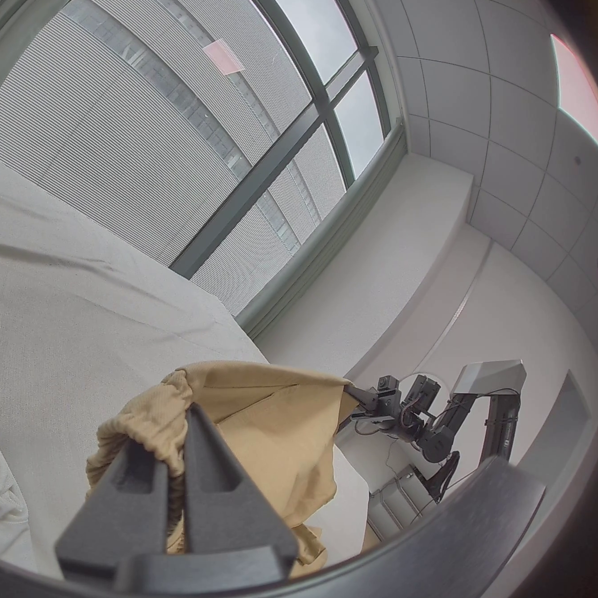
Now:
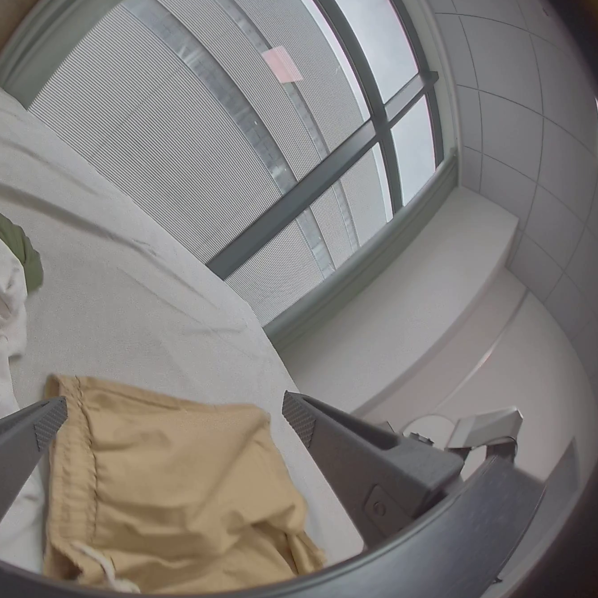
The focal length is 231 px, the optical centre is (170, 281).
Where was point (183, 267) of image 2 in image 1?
[142, 276]
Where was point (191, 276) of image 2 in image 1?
[152, 283]
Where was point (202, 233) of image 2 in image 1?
[166, 233]
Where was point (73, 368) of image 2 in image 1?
[37, 397]
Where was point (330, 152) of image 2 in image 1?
[280, 135]
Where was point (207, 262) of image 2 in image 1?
[171, 262]
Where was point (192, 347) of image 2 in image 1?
[155, 355]
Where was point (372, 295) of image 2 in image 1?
[336, 269]
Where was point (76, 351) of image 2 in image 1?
[38, 382]
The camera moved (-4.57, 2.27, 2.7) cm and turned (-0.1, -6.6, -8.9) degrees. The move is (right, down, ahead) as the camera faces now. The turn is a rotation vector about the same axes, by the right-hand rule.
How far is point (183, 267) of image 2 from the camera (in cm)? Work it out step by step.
Match in image 1: (142, 276)
Lens distortion: small
With the camera's turn undone = (142, 276) rotated by (0.1, 6.6, 8.9) degrees = (170, 273)
Parallax in x = 170 − 183 = -13 px
Pixels from centre = 170 − 170 = 0 px
Depth = (focal length × move right − pixels from centre × move ahead) ÷ parallax = (231 × (-4.57) − 0 × 2.7) ÷ (-13) = (-1055.67 − 0) ÷ (-13) = -1055.67 ÷ (-13) = 81.2 cm
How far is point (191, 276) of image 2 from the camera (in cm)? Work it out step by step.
Match in image 1: (152, 283)
Lens distortion: small
With the camera's turn undone = (152, 283) rotated by (0.1, 6.6, 8.9) degrees = (178, 282)
Parallax in x = 178 − 191 = -13 px
Pixels from centre = 178 − 170 = 8 px
Depth = (focal length × move right − pixels from centre × move ahead) ÷ parallax = (231 × (-4.57) − 8 × 2.7) ÷ (-13) = (-1055.67 − 21.6) ÷ (-13) = -1077.27 ÷ (-13) = 82.9 cm
